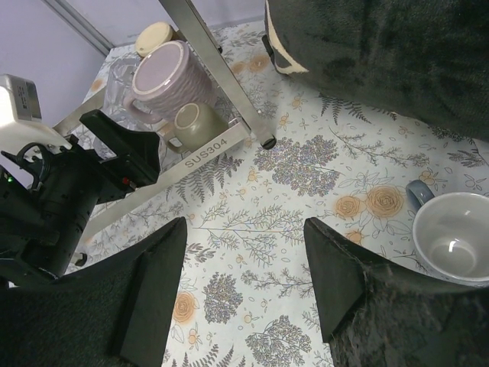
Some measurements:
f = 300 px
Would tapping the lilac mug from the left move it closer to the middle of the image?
Yes
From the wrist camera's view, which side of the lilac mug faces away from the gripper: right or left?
Left
